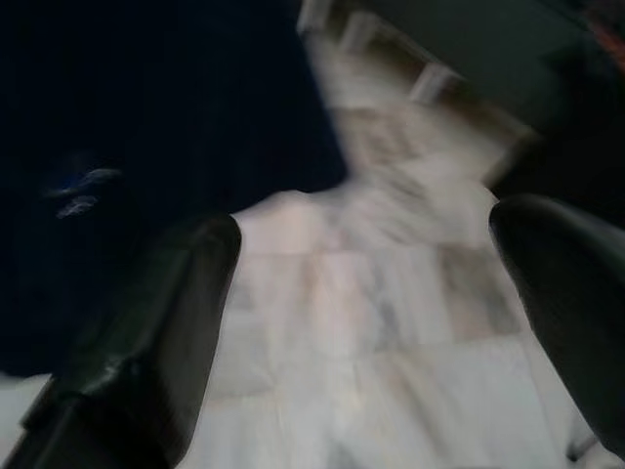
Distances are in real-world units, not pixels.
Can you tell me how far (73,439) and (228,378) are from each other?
771 millimetres

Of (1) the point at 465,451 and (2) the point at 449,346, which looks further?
(2) the point at 449,346

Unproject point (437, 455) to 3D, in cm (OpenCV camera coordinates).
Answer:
(25.9, 46.5, 80.4)

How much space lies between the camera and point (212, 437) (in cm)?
70.5

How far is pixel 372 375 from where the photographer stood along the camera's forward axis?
859 millimetres

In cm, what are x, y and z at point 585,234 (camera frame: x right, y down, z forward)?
(5.1, 0.1, 7.3)

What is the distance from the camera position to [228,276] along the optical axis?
0.09m

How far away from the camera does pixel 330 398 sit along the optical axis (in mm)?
811

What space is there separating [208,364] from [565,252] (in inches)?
2.92

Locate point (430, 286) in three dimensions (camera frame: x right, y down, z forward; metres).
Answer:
(0.318, 0.151, 1.051)

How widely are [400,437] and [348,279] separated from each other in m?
0.36

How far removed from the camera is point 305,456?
736mm

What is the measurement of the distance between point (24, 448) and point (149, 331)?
23 millimetres

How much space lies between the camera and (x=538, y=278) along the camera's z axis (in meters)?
0.08

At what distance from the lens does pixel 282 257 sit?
0.96m

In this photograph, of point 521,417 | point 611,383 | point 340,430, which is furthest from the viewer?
point 521,417

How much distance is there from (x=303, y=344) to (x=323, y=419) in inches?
6.11

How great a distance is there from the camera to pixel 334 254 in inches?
40.12

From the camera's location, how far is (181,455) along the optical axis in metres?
0.07

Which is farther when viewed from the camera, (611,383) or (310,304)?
(310,304)

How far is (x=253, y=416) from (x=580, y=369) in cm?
76.7

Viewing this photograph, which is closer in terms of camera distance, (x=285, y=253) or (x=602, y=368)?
(x=602, y=368)

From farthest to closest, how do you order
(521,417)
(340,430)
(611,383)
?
(521,417) > (340,430) > (611,383)
